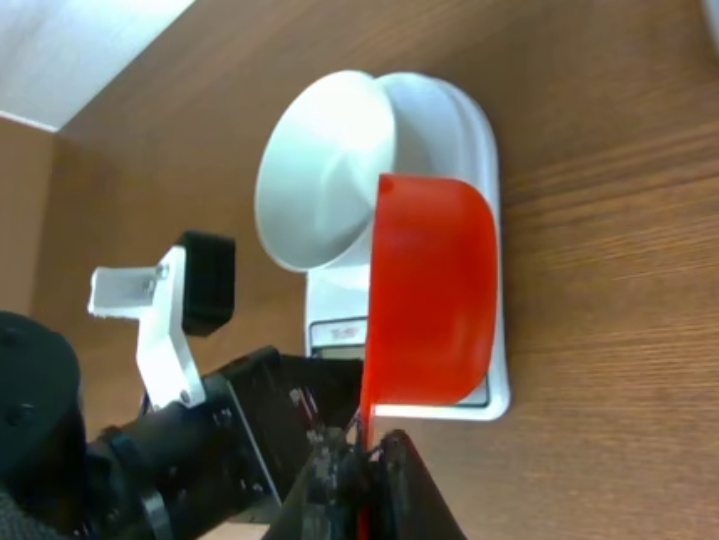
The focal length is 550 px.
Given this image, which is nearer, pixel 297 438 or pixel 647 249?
pixel 297 438

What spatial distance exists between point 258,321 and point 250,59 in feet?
0.927

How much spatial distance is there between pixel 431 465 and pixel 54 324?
710 millimetres

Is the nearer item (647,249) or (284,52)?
(647,249)

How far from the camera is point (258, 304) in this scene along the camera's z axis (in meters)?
0.480

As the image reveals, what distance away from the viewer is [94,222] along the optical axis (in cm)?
79.4

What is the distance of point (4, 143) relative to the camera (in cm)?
95.1

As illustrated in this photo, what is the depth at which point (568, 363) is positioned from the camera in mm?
282

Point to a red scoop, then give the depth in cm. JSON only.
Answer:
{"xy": [428, 292], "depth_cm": 11.0}

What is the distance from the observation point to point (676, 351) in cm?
24.8

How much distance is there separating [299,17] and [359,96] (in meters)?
0.243

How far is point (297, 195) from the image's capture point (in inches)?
14.50

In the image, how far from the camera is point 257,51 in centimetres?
56.4

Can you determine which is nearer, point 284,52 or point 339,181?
point 339,181

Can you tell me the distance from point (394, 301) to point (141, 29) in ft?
2.584

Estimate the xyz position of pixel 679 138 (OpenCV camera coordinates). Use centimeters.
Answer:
(15.9, -6.5, 26.2)

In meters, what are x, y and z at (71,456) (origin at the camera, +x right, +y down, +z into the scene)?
(-0.079, 0.051, 0.151)

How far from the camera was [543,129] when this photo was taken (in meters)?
0.315
